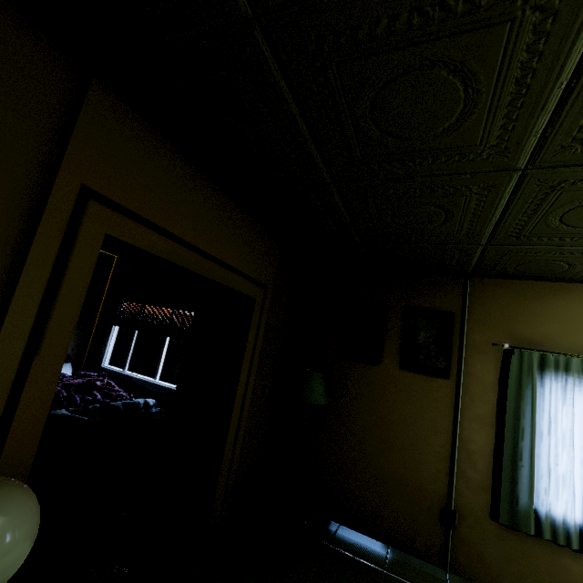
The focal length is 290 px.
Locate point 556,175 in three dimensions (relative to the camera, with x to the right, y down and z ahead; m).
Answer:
(1.33, -0.59, 1.47)

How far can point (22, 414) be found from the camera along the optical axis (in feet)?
3.99

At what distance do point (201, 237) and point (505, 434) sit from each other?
3.18m

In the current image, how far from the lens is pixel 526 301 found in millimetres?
2914

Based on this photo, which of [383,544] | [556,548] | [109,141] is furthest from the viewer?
[383,544]

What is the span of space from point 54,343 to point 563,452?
379cm

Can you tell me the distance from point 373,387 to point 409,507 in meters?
1.16

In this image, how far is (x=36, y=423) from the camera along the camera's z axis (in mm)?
1265

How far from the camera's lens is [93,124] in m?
1.36

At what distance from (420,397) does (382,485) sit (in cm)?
98

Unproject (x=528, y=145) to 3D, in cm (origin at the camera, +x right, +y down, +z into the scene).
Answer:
(107, -66, 132)

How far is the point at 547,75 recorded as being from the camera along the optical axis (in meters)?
1.01

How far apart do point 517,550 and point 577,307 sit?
2.22 m

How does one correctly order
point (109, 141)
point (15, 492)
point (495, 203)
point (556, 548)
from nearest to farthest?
point (15, 492) < point (109, 141) < point (495, 203) < point (556, 548)

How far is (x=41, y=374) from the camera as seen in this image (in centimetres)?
126

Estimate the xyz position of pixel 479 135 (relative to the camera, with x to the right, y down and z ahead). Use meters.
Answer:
(0.85, -0.70, 1.31)

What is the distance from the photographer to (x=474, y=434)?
282 centimetres

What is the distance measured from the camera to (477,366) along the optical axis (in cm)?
294

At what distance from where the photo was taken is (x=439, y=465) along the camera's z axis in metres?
2.87

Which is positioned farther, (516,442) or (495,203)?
(516,442)

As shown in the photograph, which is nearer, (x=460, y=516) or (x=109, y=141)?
(x=109, y=141)

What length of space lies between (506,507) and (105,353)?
5.82 meters
